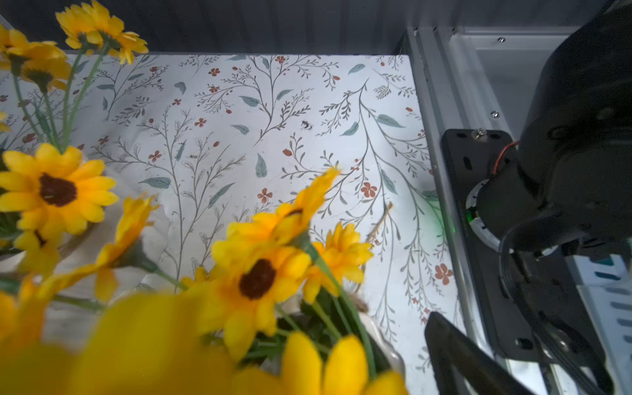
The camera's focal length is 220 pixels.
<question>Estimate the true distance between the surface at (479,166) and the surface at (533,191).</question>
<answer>around 8.7 cm</answer>
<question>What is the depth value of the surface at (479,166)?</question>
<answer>around 22.0 cm</answer>
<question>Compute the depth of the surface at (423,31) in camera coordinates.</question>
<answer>around 34.6 cm</answer>
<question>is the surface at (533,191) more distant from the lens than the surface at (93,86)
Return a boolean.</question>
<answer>false</answer>
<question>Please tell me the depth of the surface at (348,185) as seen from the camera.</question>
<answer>around 22.3 cm</answer>
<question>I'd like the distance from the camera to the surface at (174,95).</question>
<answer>around 29.0 cm</answer>
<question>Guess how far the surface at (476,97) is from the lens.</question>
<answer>around 27.6 cm</answer>
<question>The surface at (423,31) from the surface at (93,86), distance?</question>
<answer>around 48.4 cm</answer>
